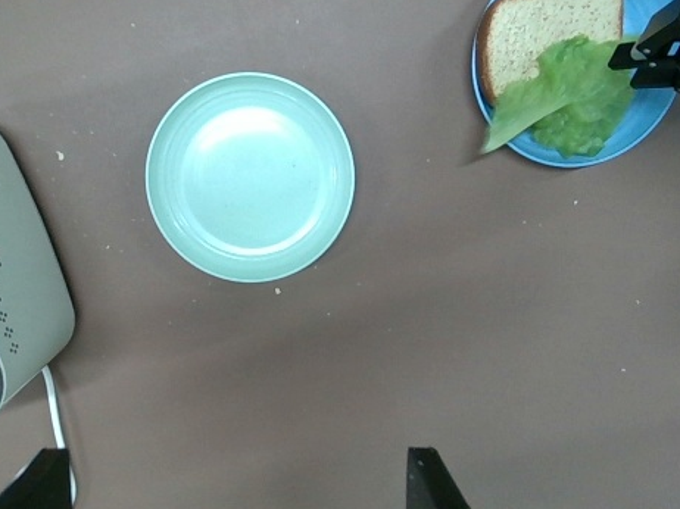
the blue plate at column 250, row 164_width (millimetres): 198
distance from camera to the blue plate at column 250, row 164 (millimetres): 557
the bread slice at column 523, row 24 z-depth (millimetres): 505
